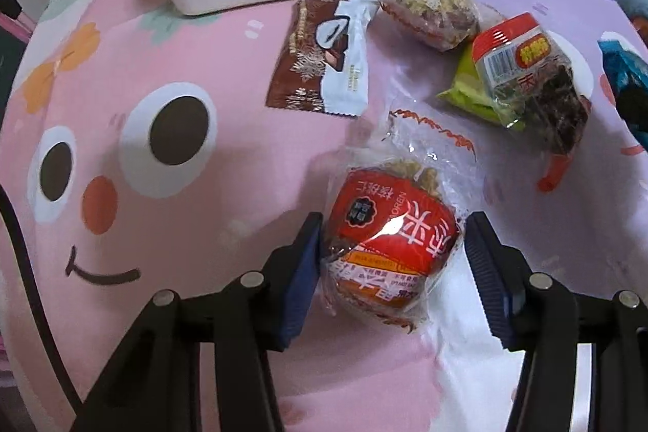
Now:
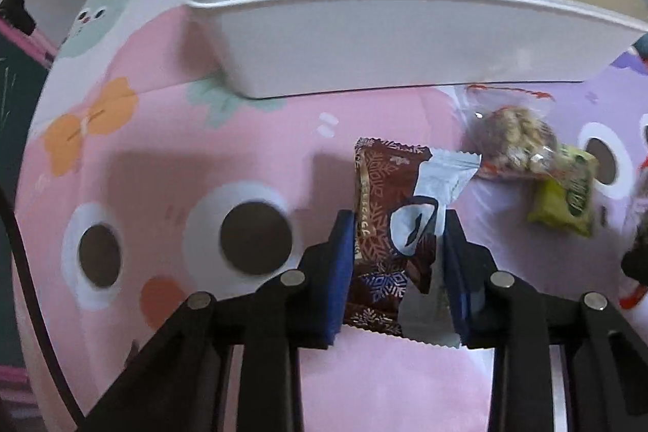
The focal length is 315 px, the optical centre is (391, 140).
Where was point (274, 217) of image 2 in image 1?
[197, 108]
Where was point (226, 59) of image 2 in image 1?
out of view
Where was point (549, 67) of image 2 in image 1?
out of view
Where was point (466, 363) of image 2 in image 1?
hidden
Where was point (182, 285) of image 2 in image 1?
[115, 183]
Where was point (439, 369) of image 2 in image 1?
hidden
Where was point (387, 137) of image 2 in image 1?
hidden
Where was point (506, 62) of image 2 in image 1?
out of view
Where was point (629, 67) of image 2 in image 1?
out of view
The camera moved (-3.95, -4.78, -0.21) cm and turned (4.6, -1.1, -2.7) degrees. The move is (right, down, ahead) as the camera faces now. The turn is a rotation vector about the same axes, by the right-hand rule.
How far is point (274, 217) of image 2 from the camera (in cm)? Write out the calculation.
Match in image 1: (197, 108)
Lens distortion: too large to triangulate
Depth by eye ≈ 14.7 cm
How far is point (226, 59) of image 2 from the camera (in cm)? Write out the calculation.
Match in image 1: out of view, so can't triangulate
Depth by eye ≈ 14.4 cm
